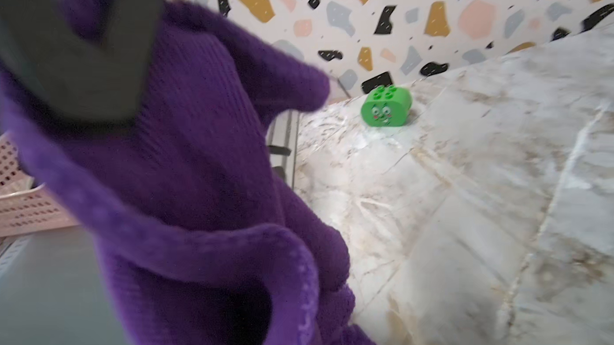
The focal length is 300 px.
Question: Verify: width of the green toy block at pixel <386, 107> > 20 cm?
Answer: No.

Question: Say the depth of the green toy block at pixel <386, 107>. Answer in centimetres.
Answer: Approx. 39.0 cm.

